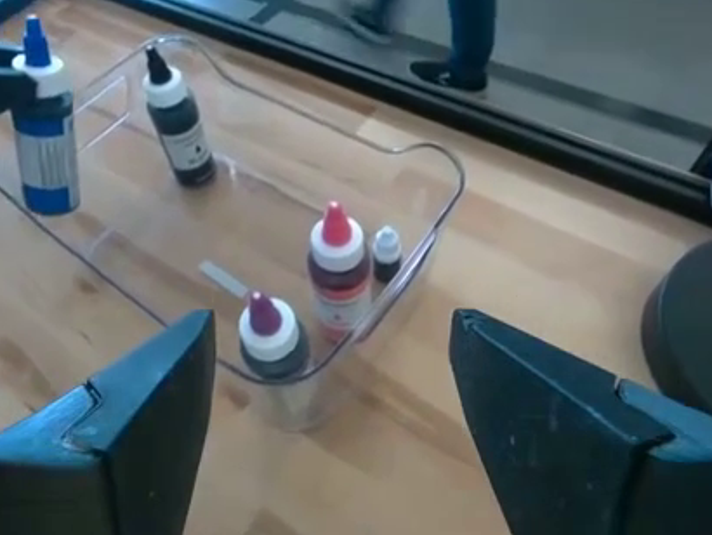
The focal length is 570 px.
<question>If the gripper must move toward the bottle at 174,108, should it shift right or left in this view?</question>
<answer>Left</answer>
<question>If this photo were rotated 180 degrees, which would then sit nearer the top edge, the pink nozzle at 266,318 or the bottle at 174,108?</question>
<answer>The pink nozzle</answer>
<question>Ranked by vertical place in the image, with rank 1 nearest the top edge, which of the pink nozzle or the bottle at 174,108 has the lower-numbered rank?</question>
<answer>The bottle</answer>
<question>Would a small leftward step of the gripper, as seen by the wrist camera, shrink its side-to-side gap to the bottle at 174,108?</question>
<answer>Yes</answer>
